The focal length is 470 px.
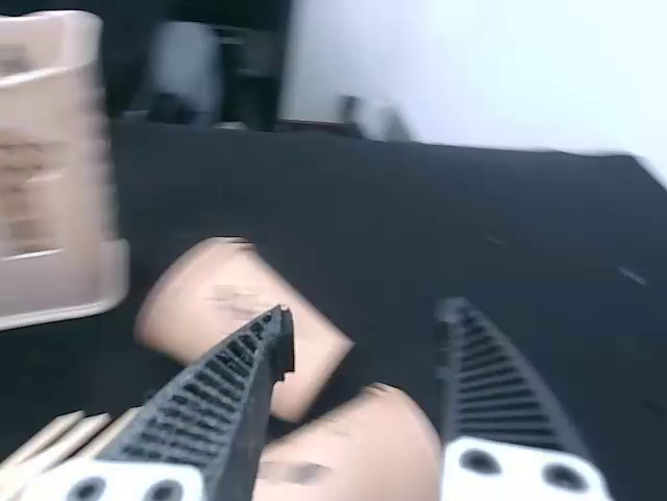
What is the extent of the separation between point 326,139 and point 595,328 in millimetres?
280

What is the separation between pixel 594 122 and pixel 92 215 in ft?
2.06

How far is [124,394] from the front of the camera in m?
0.26

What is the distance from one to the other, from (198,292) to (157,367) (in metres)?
0.06

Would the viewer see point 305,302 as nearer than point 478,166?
Yes

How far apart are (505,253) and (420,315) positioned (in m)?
0.11

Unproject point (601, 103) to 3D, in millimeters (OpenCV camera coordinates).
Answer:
(357, -182, 618)

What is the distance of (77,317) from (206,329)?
0.299 ft

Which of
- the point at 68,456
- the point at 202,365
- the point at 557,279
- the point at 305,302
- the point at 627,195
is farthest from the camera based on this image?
the point at 627,195

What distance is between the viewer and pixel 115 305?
0.967ft

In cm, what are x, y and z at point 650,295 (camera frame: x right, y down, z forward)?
(25.0, 4.0, 36.6)

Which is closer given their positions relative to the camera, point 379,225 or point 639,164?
point 379,225

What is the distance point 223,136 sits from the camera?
1.451 ft

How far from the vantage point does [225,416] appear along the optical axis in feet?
0.29

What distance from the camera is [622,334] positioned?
0.34m

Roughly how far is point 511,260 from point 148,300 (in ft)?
0.88

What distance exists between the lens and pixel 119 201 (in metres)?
0.36

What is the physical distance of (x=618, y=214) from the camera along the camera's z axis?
437 millimetres

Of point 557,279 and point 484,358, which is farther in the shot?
point 557,279

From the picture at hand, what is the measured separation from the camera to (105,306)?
0.29 metres

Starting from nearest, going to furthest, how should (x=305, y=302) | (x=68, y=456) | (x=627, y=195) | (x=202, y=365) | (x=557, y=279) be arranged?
(x=202, y=365)
(x=68, y=456)
(x=305, y=302)
(x=557, y=279)
(x=627, y=195)

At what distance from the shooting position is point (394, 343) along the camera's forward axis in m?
0.30

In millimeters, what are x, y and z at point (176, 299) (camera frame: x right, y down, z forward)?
(-80, 29, 251)
